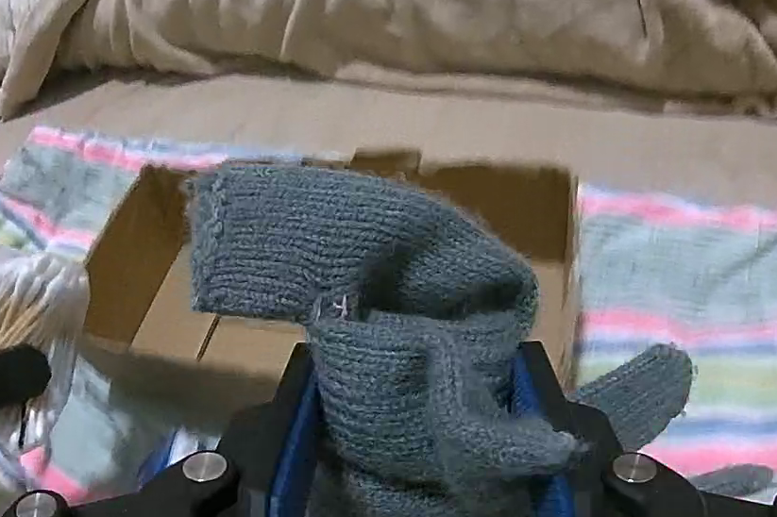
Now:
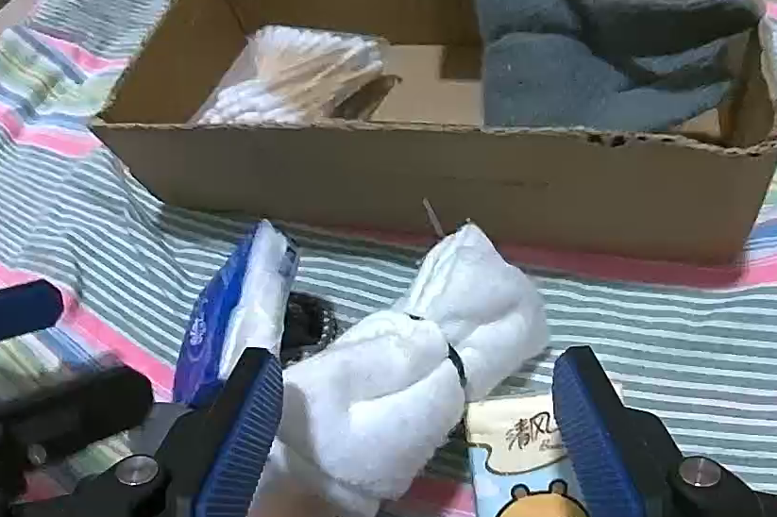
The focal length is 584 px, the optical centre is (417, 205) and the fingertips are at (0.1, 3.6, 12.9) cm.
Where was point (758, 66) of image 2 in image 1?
[562, 307]
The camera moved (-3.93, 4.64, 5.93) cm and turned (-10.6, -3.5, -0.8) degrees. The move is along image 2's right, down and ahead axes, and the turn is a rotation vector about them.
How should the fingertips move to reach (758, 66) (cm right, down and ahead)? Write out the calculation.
Same point in image 1: (562, 307)
Lens distortion: too large to triangulate
Depth ≈ 16.0 cm
Right of the camera ≈ 10.9 cm
Down from the camera ≈ -4.5 cm
Offset = (right, down, depth) − fingertips = (10.9, -4.5, 16.0) − (0.1, 3.6, 12.9) = (10.8, -8.1, 3.1) cm
Would closing now pinch that exact spot? no
